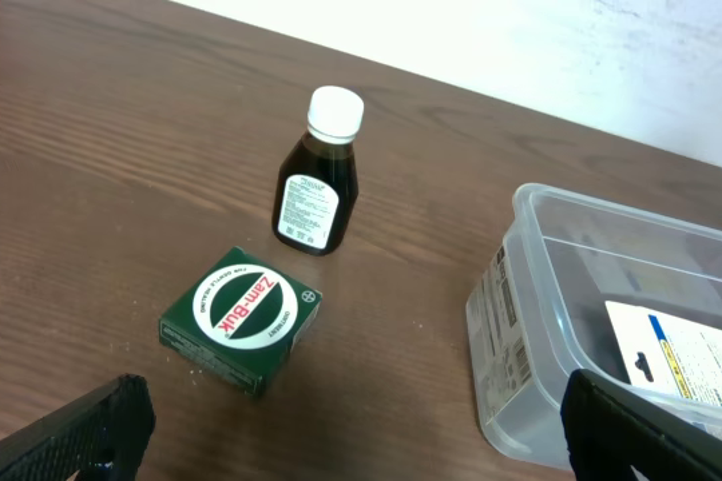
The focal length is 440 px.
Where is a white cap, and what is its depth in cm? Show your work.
Position in the image: (336, 108)
Edge pixels: (309, 108), (359, 121)
Size in pixels = √((359 - 309)² + (121 - 108)²) = 52 px
Physical size ≈ 2.9 cm
Depth = focal length × physical size / size in pixels = 440 × 2.9 / 52 = 24.5 cm
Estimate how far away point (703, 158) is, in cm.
59.8
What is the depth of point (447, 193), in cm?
40.2
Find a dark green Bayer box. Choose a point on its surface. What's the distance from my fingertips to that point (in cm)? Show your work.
Where the fingertips would meet: pixel (343, 395), depth ≈ 9.5 cm
Dark green Bayer box: pixel (234, 325), depth ≈ 22.9 cm
Ahead = object depth - fingertip depth = 22.9 - 9.5 = 13.4 cm
Right of the fingertips ≈ -5.9 cm
Down from the fingertips ≈ 1.0 cm
Total distance = √(ahead² + right² + down²) = √(13.4² + (-5.9)² + 1.0²) = 14.7 cm
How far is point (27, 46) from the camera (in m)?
0.41
